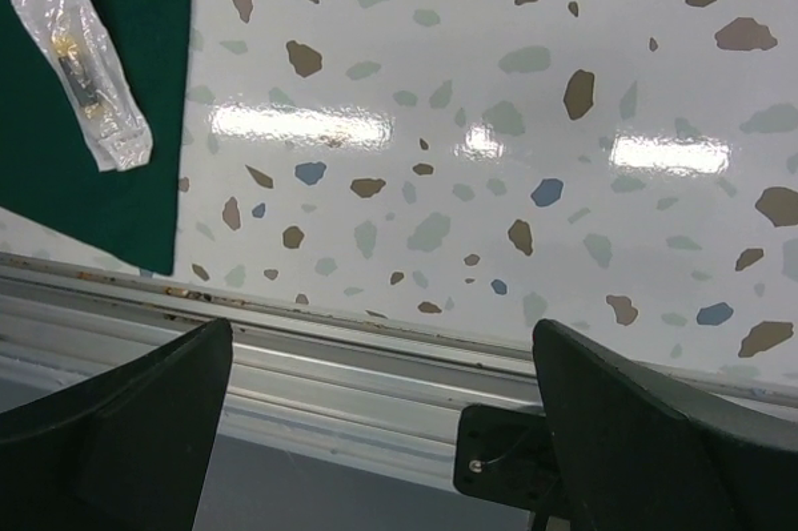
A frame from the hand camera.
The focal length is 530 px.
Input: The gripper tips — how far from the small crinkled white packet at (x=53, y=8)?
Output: 10 inches
